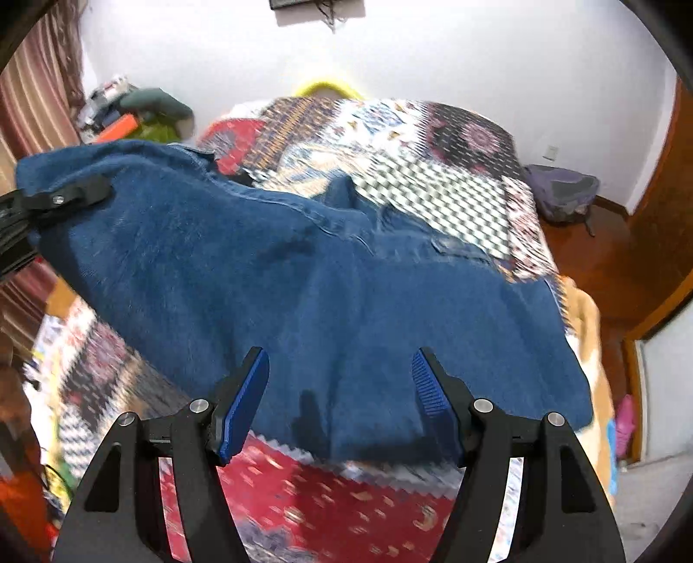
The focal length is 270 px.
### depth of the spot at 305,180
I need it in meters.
0.380 meters

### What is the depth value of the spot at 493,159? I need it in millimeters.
464 millimeters

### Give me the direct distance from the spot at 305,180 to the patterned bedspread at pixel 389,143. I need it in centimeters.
23.1 centimeters

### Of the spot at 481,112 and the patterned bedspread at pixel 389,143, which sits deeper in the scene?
the spot at 481,112

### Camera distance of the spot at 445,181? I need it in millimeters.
436 millimeters

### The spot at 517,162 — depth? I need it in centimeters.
46.0 centimeters

